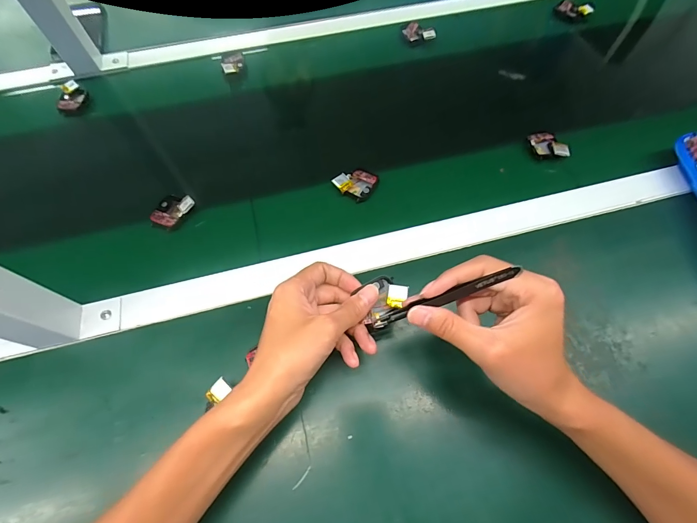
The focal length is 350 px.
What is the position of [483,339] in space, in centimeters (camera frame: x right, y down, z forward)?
(9.5, 5.4, 24.3)

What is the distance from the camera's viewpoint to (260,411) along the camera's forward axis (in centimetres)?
24.4

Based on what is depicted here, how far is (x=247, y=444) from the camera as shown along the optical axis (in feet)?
0.825

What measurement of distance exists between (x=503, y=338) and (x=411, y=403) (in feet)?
0.434

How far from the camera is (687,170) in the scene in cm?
42.8

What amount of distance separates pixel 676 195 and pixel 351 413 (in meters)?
0.486

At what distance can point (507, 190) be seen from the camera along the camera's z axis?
0.508 metres

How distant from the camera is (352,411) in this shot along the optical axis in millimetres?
330

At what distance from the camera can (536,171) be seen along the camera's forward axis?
473 millimetres

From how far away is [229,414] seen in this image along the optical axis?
240 mm

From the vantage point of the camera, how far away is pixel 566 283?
1.246 ft

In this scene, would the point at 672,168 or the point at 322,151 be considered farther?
the point at 322,151

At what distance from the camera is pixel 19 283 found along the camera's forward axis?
30.1cm

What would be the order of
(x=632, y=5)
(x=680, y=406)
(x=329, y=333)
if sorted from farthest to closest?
(x=632, y=5) > (x=680, y=406) > (x=329, y=333)

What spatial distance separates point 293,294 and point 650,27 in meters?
2.476

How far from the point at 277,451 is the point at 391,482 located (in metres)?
0.104

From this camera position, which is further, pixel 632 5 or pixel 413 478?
pixel 632 5

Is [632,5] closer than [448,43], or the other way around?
[448,43]

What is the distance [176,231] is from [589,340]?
47.9cm

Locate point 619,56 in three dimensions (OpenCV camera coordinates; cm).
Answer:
(146.4, -110.9, 187.9)

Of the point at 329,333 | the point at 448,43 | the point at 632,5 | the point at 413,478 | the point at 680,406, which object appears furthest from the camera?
the point at 632,5

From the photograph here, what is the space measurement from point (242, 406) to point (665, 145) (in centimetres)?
57.7

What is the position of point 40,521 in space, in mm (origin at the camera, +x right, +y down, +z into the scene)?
(-259, 218, 291)
